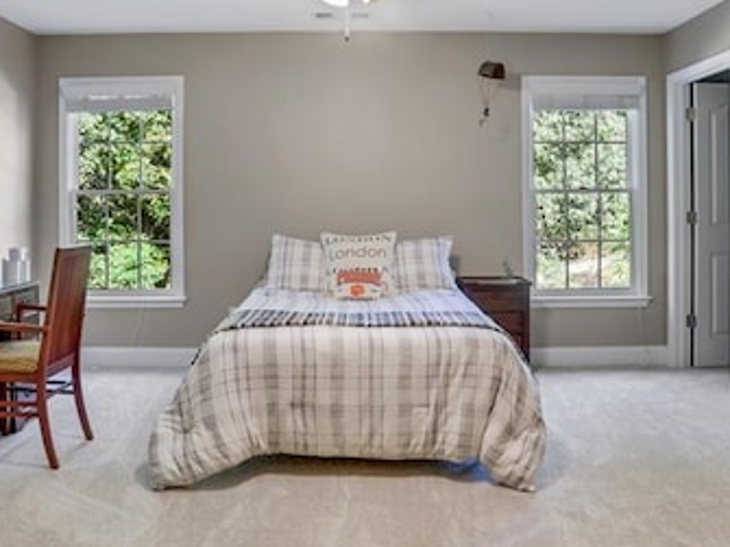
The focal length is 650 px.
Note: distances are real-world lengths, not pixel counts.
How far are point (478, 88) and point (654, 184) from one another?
1.47 m

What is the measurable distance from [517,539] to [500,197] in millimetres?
2837

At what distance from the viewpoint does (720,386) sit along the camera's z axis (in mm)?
4321

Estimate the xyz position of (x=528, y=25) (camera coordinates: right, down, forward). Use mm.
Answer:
(1140, -1745, 4417)

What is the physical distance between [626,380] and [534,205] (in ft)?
4.42

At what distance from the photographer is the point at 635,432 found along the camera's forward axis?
3432mm

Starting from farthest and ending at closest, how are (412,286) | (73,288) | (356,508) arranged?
(412,286) → (73,288) → (356,508)

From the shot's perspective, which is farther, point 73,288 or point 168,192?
point 168,192

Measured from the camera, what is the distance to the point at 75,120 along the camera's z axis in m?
4.71

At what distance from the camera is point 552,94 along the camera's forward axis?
4.69 metres

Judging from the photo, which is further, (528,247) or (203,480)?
(528,247)

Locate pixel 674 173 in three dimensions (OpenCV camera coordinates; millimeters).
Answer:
(2236, -739, 4685)

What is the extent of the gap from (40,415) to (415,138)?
9.81ft

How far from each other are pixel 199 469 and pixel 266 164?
8.27 feet

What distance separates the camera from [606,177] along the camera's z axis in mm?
4846

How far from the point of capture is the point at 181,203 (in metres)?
4.66

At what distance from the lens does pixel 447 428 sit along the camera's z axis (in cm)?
281

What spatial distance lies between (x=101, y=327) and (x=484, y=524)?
11.0 feet

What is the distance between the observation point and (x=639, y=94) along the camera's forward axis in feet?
15.5

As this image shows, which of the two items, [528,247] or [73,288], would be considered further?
[528,247]

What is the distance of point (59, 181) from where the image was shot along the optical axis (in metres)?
4.66

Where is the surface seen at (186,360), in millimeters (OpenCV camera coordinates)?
(-1310, 621, 4780)

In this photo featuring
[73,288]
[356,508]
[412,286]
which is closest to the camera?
[356,508]
